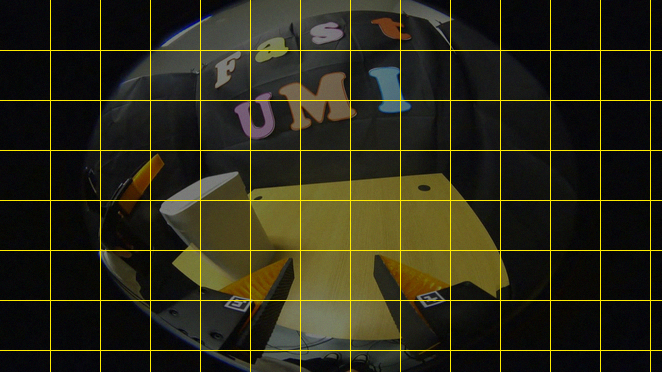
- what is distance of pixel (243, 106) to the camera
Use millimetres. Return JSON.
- {"estimate_mm": 796}
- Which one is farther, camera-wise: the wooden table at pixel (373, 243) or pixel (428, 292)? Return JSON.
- {"estimate": "wooden table at pixel (373, 243)"}
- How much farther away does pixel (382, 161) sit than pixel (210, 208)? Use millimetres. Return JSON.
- {"estimate_mm": 586}
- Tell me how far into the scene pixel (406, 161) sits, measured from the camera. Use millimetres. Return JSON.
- {"estimate_mm": 809}
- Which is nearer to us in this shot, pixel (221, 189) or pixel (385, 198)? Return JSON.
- {"estimate": "pixel (221, 189)"}
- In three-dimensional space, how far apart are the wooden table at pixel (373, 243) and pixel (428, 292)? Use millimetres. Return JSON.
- {"estimate_mm": 356}
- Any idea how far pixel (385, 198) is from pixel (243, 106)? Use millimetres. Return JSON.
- {"estimate_mm": 993}
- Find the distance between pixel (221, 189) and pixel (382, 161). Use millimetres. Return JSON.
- {"estimate_mm": 781}
